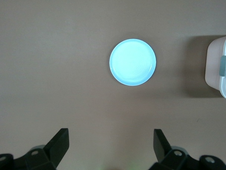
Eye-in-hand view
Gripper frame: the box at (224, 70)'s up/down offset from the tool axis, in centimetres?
Up by 7.5 cm.

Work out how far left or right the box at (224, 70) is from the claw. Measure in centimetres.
Right by 33.4 cm.

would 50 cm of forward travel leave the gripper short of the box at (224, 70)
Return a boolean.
False

